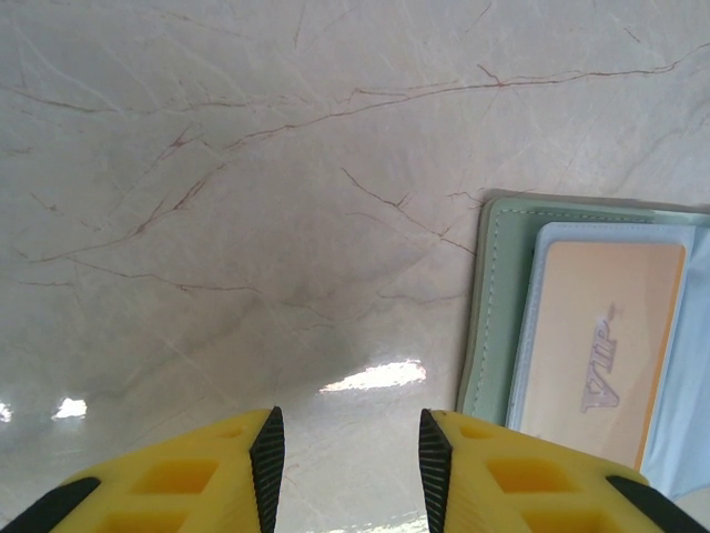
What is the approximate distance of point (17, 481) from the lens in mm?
88

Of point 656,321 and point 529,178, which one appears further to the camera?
point 656,321

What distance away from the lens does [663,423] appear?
157mm

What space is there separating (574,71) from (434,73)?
0.042 metres

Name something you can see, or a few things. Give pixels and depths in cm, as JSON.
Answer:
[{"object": "tabletop", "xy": [222, 167], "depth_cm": 8.9}, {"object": "card holder", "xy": [496, 311], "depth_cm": 12.1}, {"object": "orange card", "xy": [599, 333], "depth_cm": 13.7}]

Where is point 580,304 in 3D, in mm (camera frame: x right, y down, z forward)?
(70, 11, 130)

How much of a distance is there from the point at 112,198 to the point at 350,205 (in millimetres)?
49

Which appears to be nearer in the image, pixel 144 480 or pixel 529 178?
pixel 144 480

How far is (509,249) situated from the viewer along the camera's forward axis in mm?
118

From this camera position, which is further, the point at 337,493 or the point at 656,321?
the point at 656,321

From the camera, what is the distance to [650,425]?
15.5cm

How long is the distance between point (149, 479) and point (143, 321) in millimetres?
35

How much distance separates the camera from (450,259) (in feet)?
0.367

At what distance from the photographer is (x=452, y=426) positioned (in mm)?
79

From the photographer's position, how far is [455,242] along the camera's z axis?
11.1 centimetres

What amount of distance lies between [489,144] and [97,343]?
10.0 centimetres

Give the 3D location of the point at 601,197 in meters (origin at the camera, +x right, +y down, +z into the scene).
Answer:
(0.073, -0.020, 0.125)

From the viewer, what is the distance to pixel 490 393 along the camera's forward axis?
126 millimetres
